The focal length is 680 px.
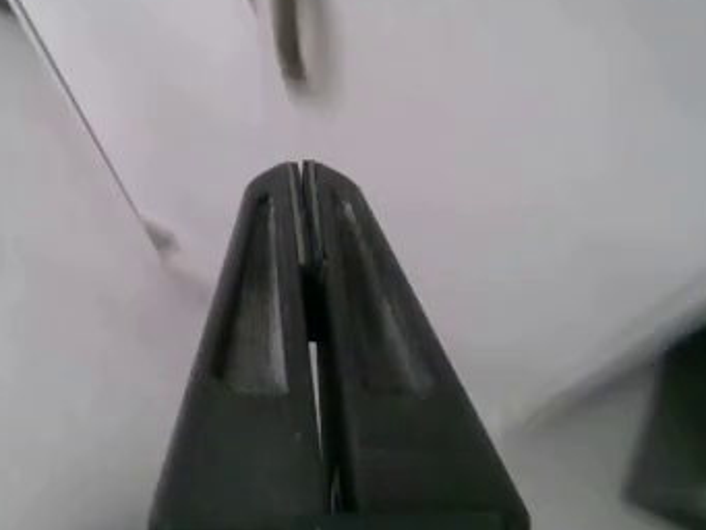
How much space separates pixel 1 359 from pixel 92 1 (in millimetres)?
743

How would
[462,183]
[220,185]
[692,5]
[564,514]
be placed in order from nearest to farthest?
[692,5]
[462,183]
[220,185]
[564,514]

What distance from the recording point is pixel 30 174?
3.738 feet

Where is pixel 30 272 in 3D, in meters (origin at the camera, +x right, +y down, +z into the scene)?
(-0.539, 0.012, 1.079)

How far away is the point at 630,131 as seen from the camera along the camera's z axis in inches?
15.35

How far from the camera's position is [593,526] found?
98.1 cm

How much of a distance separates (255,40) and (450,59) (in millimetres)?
140

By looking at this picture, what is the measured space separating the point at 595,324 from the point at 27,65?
110.6cm

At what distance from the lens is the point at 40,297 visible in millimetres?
1066

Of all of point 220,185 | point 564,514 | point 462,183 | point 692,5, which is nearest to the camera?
point 692,5

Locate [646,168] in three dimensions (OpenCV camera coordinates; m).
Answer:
(0.164, -0.056, 0.411)

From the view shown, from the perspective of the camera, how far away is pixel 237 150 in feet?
2.02

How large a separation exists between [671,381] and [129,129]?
747 millimetres

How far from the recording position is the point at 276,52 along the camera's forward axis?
1.491 ft

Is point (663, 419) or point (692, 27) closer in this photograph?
point (692, 27)

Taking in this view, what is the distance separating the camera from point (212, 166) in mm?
672

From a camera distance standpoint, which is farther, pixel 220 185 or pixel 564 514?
pixel 564 514

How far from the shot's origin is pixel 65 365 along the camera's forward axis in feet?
3.39

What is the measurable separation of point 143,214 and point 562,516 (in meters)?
0.70

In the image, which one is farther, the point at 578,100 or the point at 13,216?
the point at 13,216

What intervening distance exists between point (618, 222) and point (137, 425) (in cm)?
78.1

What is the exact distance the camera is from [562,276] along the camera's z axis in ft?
1.84

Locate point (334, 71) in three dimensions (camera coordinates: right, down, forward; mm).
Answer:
(-13, -129, 448)
